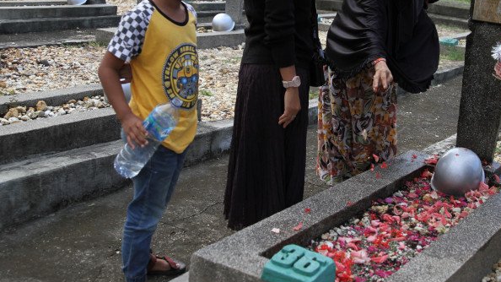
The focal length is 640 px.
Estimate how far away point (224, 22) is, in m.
9.266
